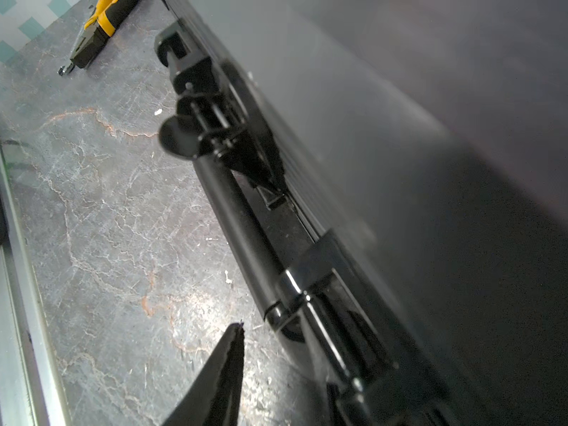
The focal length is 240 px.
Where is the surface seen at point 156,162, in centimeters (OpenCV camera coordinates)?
(-10.6, -3.9, 19.6)

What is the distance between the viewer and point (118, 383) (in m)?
0.140

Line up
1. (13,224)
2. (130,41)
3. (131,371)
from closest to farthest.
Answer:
1. (131,371)
2. (13,224)
3. (130,41)

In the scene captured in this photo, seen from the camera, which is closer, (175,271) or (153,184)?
(175,271)

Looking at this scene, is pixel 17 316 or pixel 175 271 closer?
pixel 175 271

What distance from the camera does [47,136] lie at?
0.250 m

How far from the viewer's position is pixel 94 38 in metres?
0.278

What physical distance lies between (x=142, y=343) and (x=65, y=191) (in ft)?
0.517

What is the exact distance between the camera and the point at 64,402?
144 mm

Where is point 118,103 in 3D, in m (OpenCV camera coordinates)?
(-0.171, -0.105, 0.240)

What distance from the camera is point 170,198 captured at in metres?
0.179

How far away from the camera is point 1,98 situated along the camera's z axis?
30.8 cm

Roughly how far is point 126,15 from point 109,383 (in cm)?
38.6

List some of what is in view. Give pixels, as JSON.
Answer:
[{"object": "latch", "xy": [189, 92]}, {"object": "handle", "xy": [241, 228]}]

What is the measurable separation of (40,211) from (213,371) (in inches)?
9.66

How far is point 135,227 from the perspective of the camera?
0.178m

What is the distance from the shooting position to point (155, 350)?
0.142 metres

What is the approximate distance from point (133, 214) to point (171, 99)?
0.108 metres
